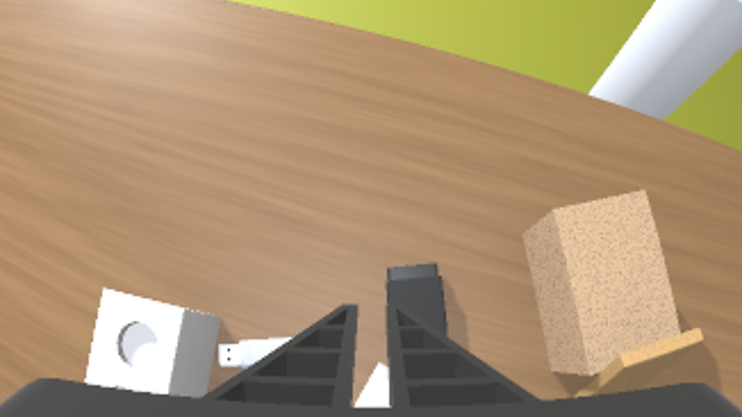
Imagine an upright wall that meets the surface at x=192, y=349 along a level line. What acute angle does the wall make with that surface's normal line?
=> 90°
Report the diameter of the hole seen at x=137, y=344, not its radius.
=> 0.02m
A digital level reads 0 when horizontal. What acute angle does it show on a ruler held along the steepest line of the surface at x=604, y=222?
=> 0°
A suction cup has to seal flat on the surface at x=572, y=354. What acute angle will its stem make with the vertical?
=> 90°
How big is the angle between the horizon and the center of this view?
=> 75°
